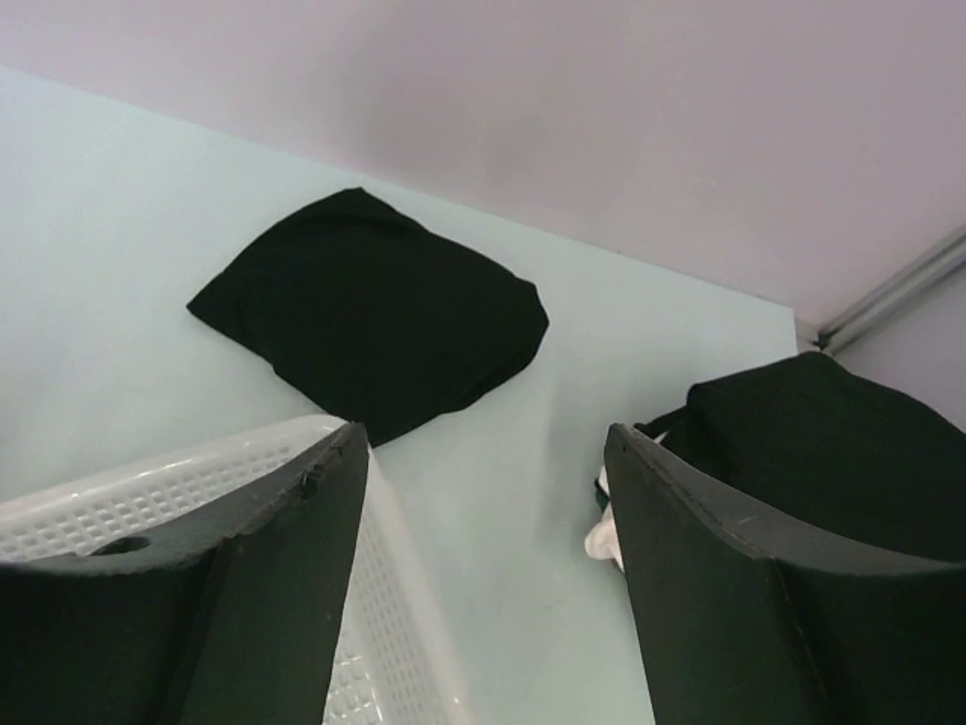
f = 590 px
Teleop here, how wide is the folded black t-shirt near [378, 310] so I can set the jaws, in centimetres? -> About 26.4 centimetres, judging by the image.
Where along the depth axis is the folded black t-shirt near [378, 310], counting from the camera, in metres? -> It's about 0.512 metres away.
